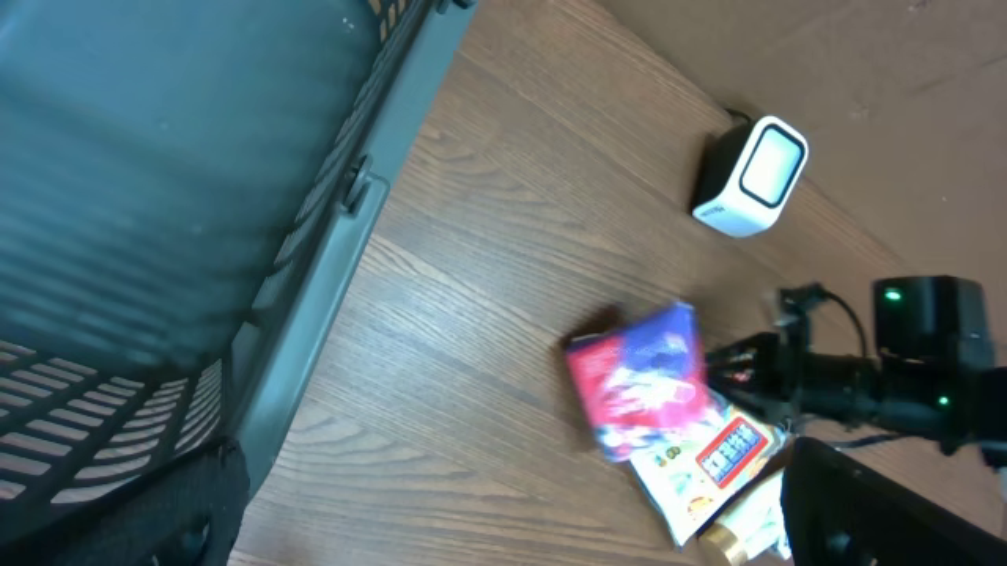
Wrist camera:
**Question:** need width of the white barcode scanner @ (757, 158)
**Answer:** 10.6 centimetres

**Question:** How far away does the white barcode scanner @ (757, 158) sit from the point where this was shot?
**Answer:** 57.5 centimetres

